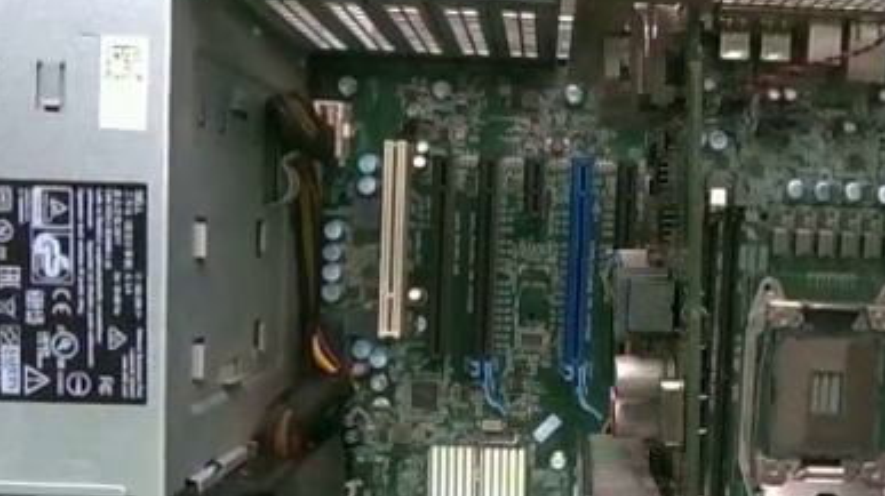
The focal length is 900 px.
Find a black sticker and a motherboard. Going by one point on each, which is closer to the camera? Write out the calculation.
Black sticker: pixel (60, 248), depth ~ 25.7 cm
Motherboard: pixel (508, 232), depth ~ 40.5 cm
Compare the depths: 25.7 < 40.5
Closer: black sticker
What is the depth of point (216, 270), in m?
0.300
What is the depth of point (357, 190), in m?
0.398
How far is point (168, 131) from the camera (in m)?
0.258
